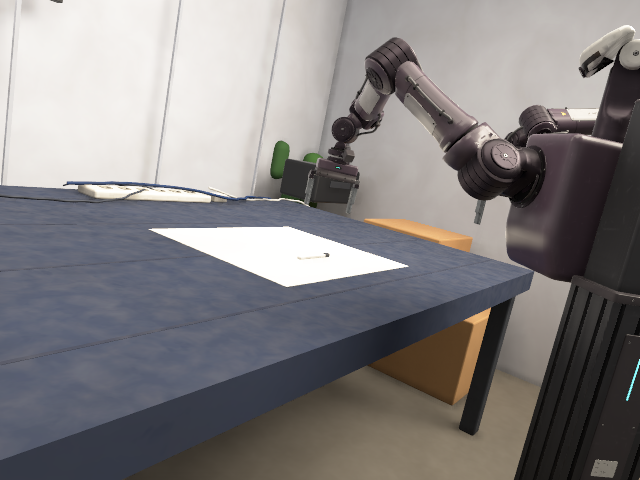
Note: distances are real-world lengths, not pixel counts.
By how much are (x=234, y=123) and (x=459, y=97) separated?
53.78 inches

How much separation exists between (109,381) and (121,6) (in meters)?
2.128

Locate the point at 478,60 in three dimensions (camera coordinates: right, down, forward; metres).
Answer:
(0.939, -1.063, 2.928)

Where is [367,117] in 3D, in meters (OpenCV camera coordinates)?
(0.123, -0.316, 1.277)

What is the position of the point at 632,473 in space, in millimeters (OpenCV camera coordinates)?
(560, 419, 886)

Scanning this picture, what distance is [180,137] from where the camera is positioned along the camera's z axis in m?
2.643

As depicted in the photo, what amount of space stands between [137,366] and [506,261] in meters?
2.598

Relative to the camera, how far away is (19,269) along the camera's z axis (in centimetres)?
88.6

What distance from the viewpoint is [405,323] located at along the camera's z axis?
3.523 feet

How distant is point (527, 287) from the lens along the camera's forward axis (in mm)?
2002

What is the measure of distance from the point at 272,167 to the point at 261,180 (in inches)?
4.61

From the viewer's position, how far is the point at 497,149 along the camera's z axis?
0.935m

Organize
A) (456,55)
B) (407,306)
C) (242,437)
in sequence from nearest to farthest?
(407,306) → (242,437) → (456,55)

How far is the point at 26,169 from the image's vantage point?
2.075 m

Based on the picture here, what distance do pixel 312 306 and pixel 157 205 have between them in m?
1.016

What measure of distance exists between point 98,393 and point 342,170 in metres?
0.924

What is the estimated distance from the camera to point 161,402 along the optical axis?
56.2 cm

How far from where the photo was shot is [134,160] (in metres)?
2.462

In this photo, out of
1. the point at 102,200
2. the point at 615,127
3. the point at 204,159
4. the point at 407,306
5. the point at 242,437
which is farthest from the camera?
the point at 204,159

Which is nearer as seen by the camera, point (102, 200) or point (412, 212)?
point (102, 200)

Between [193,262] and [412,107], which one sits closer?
[412,107]

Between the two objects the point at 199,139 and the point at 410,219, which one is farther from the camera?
the point at 410,219

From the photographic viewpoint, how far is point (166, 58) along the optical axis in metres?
2.455
